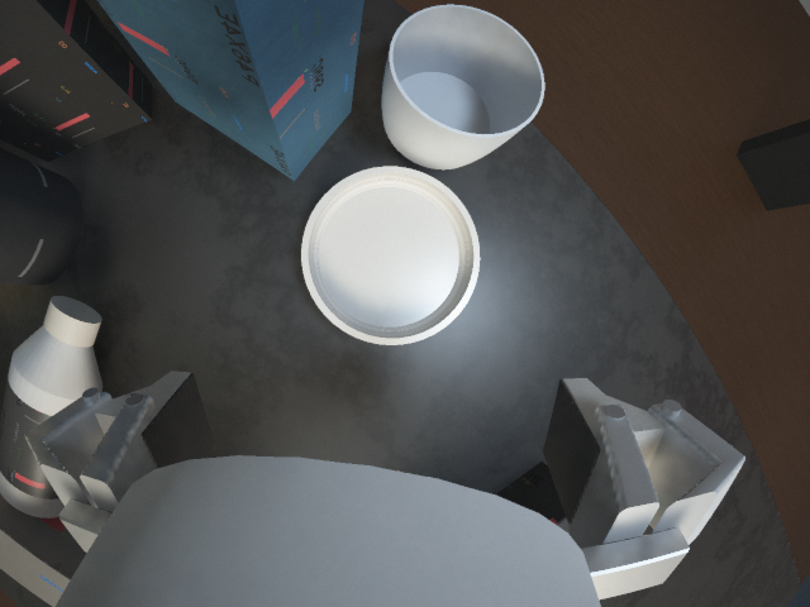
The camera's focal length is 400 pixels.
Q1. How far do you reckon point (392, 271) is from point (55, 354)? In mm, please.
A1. 174 millimeters.

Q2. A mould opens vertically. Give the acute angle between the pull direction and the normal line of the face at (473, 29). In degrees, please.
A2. 89 deg.

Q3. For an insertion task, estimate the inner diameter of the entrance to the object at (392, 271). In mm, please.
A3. 81 millimeters.

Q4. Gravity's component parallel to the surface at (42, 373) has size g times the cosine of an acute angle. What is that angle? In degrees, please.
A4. 55 deg.

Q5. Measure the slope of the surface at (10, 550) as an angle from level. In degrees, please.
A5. 0 deg.

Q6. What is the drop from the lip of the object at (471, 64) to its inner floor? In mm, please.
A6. 56 millimeters.

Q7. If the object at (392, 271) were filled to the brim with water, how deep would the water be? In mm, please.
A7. 10 millimeters.

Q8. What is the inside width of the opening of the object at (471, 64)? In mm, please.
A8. 68 millimeters.

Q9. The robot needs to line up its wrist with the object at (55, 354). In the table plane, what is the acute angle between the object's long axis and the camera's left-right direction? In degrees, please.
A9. 63 deg.

